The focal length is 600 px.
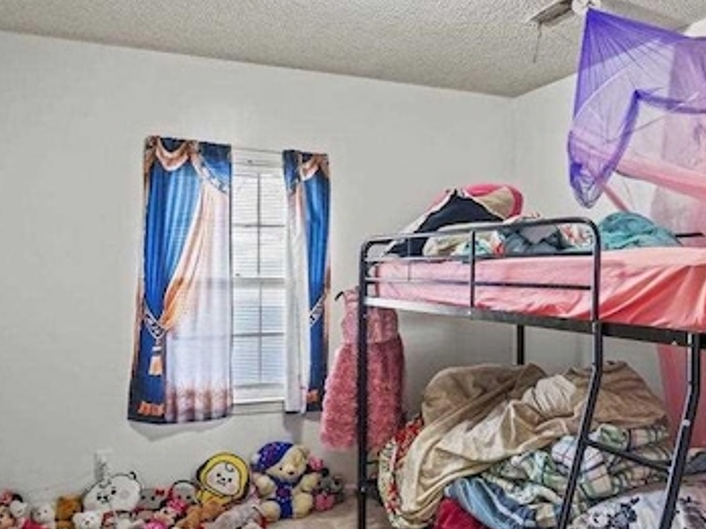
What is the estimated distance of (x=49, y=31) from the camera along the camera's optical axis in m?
3.16

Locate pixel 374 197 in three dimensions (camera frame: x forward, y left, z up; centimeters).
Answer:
(385, -14, 42)

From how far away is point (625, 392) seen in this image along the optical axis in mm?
2174

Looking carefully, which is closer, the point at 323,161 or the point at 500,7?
the point at 500,7

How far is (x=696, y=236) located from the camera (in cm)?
264

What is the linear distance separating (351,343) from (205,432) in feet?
3.34

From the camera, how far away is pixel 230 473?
10.8ft

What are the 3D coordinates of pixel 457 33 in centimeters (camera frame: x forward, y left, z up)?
(309, -53, 116)

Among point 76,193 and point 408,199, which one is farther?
point 408,199

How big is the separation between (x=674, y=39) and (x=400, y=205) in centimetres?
206

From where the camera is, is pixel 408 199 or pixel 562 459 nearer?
pixel 562 459

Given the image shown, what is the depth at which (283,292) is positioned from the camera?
3626mm

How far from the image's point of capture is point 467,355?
13.2 feet

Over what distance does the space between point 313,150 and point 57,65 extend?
55.8 inches

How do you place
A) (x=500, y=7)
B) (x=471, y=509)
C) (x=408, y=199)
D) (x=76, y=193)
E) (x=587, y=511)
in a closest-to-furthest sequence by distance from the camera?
(x=587, y=511) → (x=471, y=509) → (x=500, y=7) → (x=76, y=193) → (x=408, y=199)

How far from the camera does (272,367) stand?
3.59 meters

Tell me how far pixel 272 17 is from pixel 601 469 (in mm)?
2404

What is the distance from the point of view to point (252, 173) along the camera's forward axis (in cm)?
360

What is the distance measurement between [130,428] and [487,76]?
9.68ft

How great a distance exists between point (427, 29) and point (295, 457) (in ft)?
7.90

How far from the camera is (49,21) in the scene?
302 centimetres

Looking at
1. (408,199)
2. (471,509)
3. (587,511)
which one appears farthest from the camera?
(408,199)

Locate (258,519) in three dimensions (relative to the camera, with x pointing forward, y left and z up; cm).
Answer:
(314, 49, -135)
